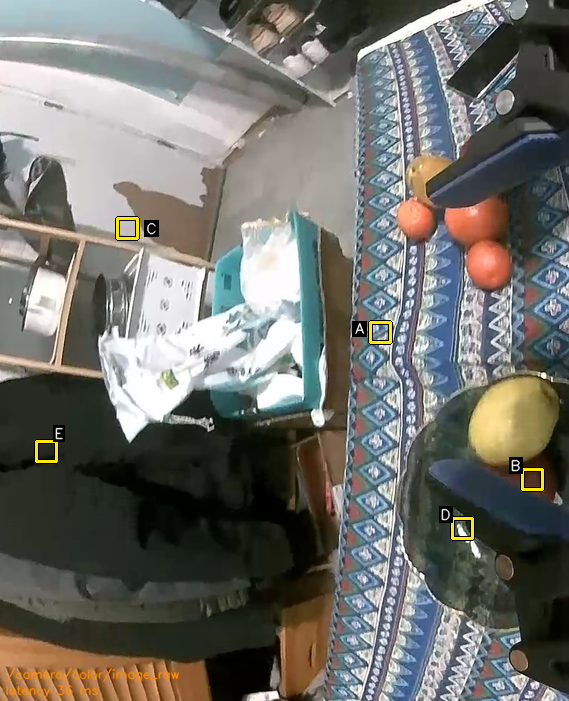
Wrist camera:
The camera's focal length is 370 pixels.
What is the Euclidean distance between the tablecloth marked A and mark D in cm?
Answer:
Roughly 23.4 cm
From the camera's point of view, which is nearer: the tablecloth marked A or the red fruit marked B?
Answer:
The red fruit
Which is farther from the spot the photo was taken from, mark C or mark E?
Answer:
Mark C
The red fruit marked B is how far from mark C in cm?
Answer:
Roughly 172.4 cm
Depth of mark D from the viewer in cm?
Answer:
Roughly 30.6 cm
